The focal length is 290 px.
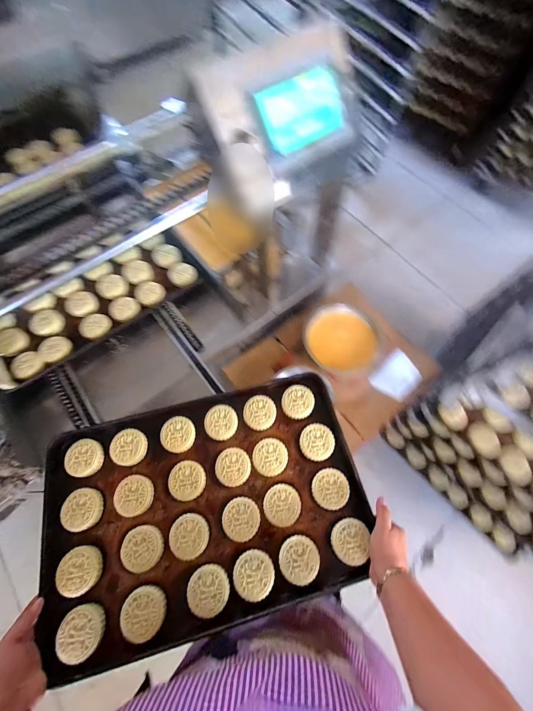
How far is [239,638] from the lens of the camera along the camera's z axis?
46.1 cm

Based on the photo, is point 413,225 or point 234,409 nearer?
point 234,409

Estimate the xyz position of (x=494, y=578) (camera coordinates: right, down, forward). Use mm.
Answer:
(917, 897, 1178)

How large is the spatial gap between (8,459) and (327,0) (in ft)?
8.416

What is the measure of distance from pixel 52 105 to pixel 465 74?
2210 mm

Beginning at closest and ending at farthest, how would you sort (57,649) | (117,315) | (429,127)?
1. (57,649)
2. (117,315)
3. (429,127)

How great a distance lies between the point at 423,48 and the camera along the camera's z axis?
1.697m

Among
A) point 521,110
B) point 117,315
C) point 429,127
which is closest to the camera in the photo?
point 117,315

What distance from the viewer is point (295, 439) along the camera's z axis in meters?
0.637

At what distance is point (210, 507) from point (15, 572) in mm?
1307

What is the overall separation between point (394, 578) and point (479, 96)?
2.517m

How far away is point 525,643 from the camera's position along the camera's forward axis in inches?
43.06

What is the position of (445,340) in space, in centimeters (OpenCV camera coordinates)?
(92.7, -7.8, 152.6)

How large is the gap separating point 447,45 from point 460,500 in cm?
237.7

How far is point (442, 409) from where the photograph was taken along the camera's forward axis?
0.806 m

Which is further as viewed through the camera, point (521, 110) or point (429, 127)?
point (429, 127)

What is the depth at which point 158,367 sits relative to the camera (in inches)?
39.32

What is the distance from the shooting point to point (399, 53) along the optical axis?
1713 mm

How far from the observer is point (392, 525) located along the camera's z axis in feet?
1.681

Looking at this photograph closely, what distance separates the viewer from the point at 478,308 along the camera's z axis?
1.415 m

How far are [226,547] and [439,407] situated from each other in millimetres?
658

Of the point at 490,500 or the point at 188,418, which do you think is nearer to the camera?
the point at 188,418

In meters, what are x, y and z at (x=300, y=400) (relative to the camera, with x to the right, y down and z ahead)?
(0.075, 0.099, 0.652)
